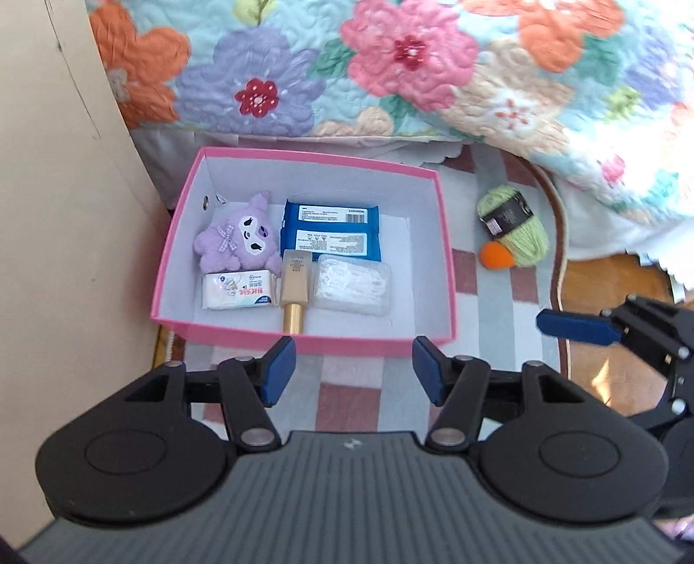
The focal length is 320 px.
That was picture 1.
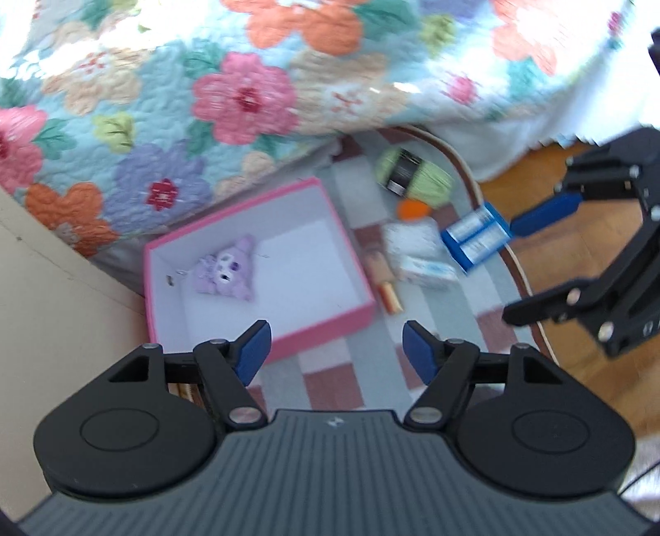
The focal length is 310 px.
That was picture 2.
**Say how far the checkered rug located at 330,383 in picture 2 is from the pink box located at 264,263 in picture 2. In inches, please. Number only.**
8.3

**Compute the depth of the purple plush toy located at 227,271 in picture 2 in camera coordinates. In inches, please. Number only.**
17.2

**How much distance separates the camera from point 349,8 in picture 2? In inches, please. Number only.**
9.2

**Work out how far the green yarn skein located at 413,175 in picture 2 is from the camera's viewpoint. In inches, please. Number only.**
17.6

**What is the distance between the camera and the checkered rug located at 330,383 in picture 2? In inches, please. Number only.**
15.3

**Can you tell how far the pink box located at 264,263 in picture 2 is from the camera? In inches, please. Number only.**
18.9

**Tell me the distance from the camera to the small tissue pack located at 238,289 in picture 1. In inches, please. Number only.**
13.6

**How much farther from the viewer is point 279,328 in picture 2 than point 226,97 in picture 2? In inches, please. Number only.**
2.8

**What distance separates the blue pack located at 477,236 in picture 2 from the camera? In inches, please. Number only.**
17.8

